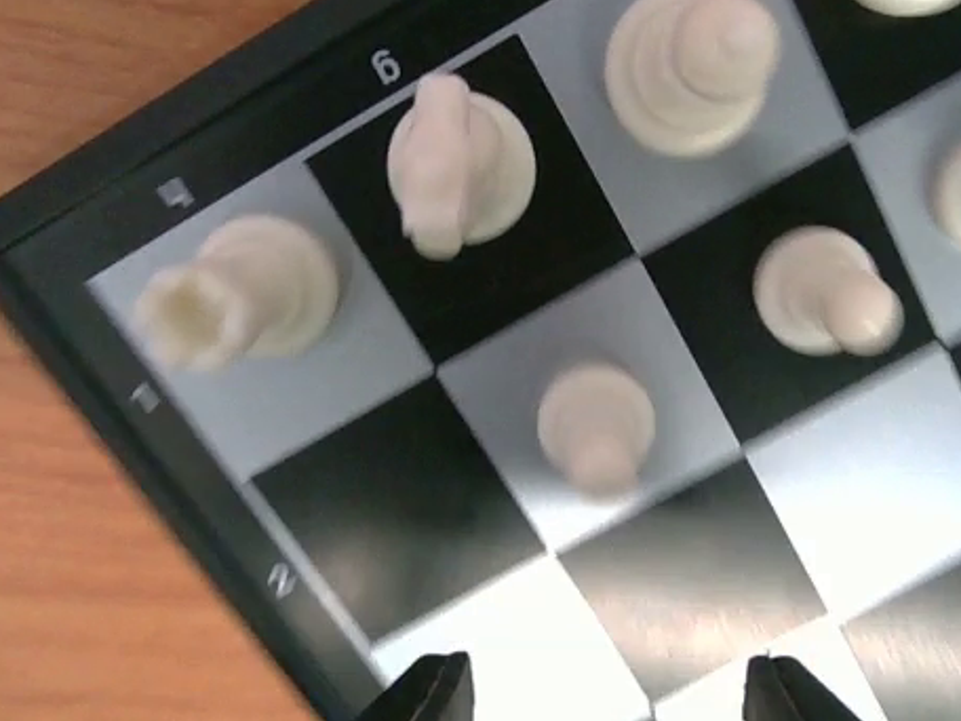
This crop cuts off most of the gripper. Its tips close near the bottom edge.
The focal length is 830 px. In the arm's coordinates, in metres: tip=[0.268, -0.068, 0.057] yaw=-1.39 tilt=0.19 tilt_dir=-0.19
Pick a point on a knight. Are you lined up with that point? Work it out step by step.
Knight: pixel (456, 161)
Spot straight below the gripper: (598, 593)
Offset right in the picture: about -0.015 m
Offset up in the picture: about 0.060 m
Picture right, in the arm's axes = (cos(yaw), sin(yaw)) = (cos(-1.39), sin(-1.39)) = (0.180, -0.984)
Picture up, in the arm's axes = (-sin(yaw), cos(yaw)) = (0.984, 0.180)
Move = offset right * picture right + offset up * picture up = -0.015 * (0.180, -0.984) + 0.060 * (0.984, 0.180) = (0.056, 0.026) m
Goal = tip + move = (0.268, -0.068) + (0.056, 0.026) = (0.324, -0.042) m
Distance to move = sqrt(0.056^2 + 0.026^2) = 0.062 m
Lined up (within 0.02 m)? 0.062 >= 0.02, so no
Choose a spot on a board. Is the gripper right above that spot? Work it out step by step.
Board: pixel (930, 534)
Spot straight below the gripper: (598, 593)
Offset right in the picture: about 0.049 m
Offset up in the picture: about 0.008 m
Picture right, in the arm's axes = (cos(yaw), sin(yaw)) = (cos(-1.39), sin(-1.39)) = (0.180, -0.984)
Picture up, in the arm's axes = (-sin(yaw), cos(yaw)) = (0.984, 0.180)
Move = offset right * picture right + offset up * picture up = 0.049 * (0.180, -0.984) + 0.008 * (0.984, 0.180) = (0.017, -0.047) m
Goal = tip + move = (0.268, -0.068) + (0.017, -0.047) = (0.285, -0.115) m
Distance to move = sqrt(0.017^2 + (-0.047)^2) = 0.050 m
Lined up (within 0.02 m)? 0.050 >= 0.02, so no
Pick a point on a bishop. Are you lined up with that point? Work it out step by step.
Bishop: pixel (688, 66)
Spot straight below the gripper: (598, 593)
Offset right in the picture: about 0.006 m
Offset up in the picture: about 0.068 m
Picture right, in the arm's axes = (cos(yaw), sin(yaw)) = (cos(-1.39), sin(-1.39)) = (0.180, -0.984)
Picture up, in the arm's axes = (-sin(yaw), cos(yaw)) = (0.984, 0.180)
Move = offset right * picture right + offset up * picture up = 0.006 * (0.180, -0.984) + 0.068 * (0.984, 0.180) = (0.068, 0.006) m
Goal = tip + move = (0.268, -0.068) + (0.068, 0.006) = (0.336, -0.062) m
Distance to move = sqrt(0.068^2 + 0.006^2) = 0.068 m
Lined up (within 0.02 m)? 0.068 >= 0.02, so no
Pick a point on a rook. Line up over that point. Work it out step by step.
Rook: pixel (237, 291)
Spot straight below the gripper: (598, 593)
Offset right in the picture: about -0.038 m
Offset up in the picture: about 0.048 m
Picture right, in the arm's axes = (cos(yaw), sin(yaw)) = (cos(-1.39), sin(-1.39)) = (0.180, -0.984)
Picture up, in the arm's axes = (-sin(yaw), cos(yaw)) = (0.984, 0.180)
Move = offset right * picture right + offset up * picture up = -0.038 * (0.180, -0.984) + 0.048 * (0.984, 0.180) = (0.040, 0.046) m
Goal = tip + move = (0.268, -0.068) + (0.040, 0.046) = (0.308, -0.022) m
Distance to move = sqrt(0.040^2 + 0.046^2) = 0.061 m
Lined up before moving (within 0.02 m)? 0.061 >= 0.02, so no
